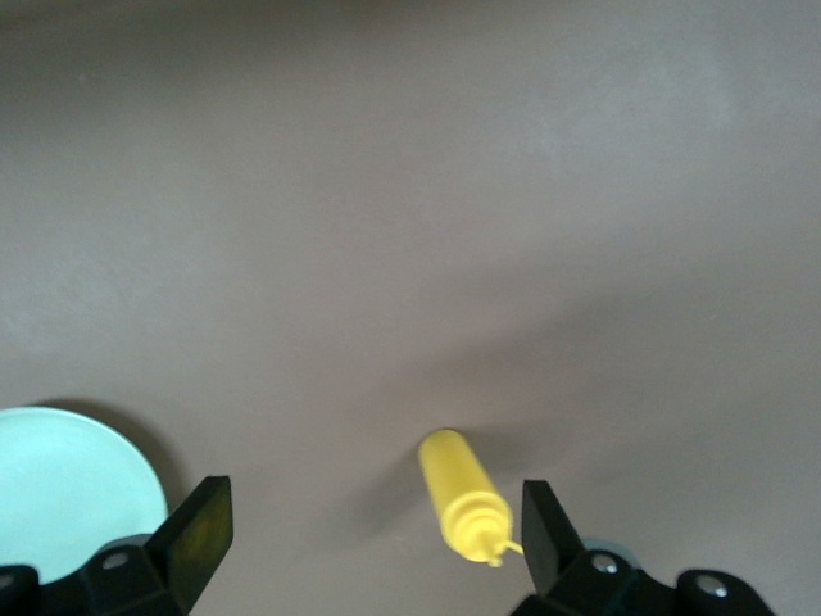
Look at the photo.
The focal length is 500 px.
the bottle physical width = 2in.
the bottle distance from lens = 14in.
